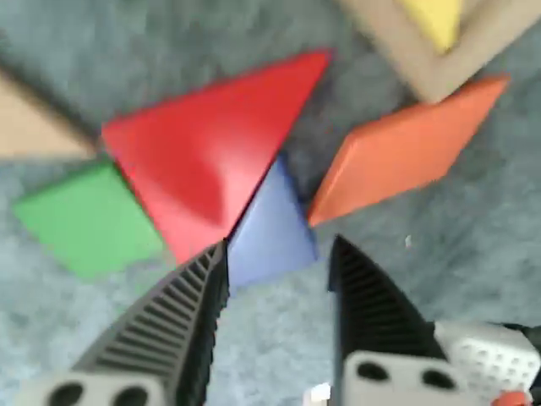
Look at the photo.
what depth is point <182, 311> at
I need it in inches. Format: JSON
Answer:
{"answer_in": 3.6}
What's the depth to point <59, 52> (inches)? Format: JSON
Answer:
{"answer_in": 4.2}
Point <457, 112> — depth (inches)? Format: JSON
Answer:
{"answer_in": 4.7}
